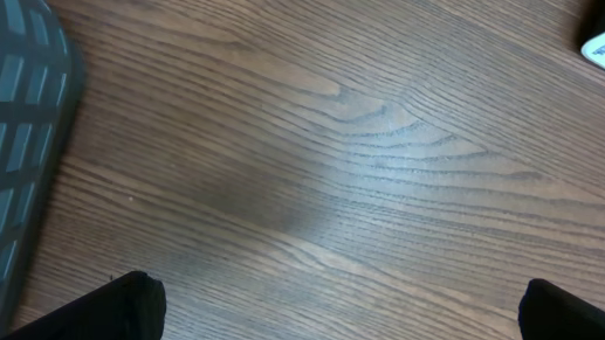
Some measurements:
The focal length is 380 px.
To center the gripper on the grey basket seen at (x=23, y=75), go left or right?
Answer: Left.
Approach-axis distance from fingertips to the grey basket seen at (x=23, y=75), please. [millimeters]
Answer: 114 millimeters.
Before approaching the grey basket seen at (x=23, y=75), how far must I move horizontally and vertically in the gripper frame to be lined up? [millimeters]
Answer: Left 154 millimeters / up 30 millimeters.
